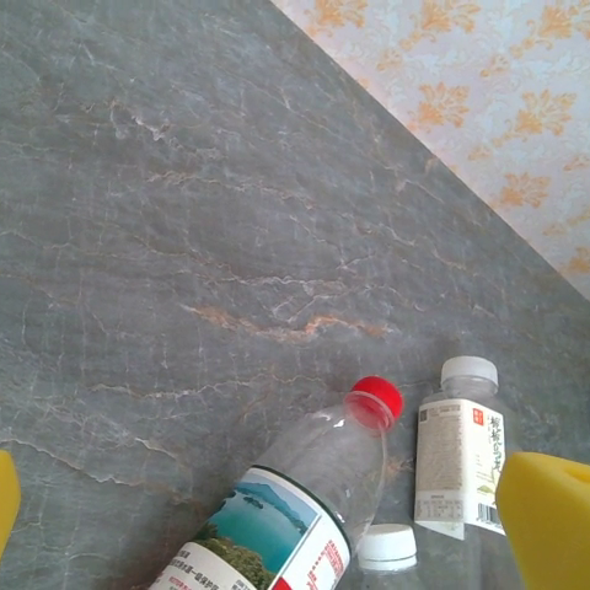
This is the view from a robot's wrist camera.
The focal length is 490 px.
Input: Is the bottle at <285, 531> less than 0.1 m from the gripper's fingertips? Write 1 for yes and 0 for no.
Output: 0
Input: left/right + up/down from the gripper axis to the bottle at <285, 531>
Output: 0.013 m right; 0.110 m down
